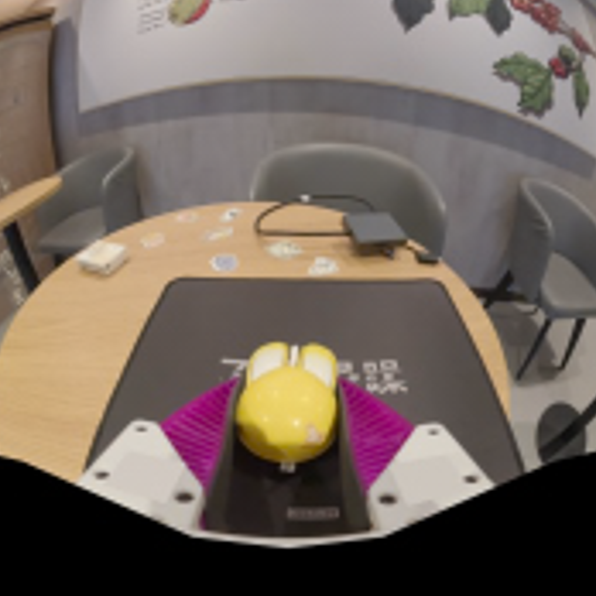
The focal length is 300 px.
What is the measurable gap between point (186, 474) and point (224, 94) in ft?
4.683

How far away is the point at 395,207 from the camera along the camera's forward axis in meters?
1.010

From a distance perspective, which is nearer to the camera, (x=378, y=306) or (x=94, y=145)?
(x=378, y=306)

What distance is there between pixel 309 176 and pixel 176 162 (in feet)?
2.616

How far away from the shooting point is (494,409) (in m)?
0.187

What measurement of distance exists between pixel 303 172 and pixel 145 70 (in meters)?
1.001

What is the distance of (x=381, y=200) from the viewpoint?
103.3 centimetres

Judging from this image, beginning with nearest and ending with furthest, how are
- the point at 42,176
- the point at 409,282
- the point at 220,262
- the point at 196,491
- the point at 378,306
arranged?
the point at 196,491 → the point at 378,306 → the point at 409,282 → the point at 220,262 → the point at 42,176

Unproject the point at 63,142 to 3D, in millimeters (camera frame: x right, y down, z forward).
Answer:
(-1567, -1007, 1307)

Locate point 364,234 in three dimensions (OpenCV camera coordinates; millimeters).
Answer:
(80, -75, 348)

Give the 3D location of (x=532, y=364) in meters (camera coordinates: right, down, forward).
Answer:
(1.208, 0.371, 1.147)

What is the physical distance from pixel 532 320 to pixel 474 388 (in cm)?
173.5

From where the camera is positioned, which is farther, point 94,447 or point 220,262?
point 220,262

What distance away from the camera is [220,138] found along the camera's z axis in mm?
1235

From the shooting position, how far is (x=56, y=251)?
3.724 feet

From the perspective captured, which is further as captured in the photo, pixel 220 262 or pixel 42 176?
pixel 42 176

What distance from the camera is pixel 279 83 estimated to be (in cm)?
103.0

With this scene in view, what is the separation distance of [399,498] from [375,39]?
4.325 ft

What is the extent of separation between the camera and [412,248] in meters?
0.379

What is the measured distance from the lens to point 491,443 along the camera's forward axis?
0.540 ft

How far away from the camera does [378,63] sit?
0.878 metres

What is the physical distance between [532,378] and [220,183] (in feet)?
6.118

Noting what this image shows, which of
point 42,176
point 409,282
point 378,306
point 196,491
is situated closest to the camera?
point 196,491
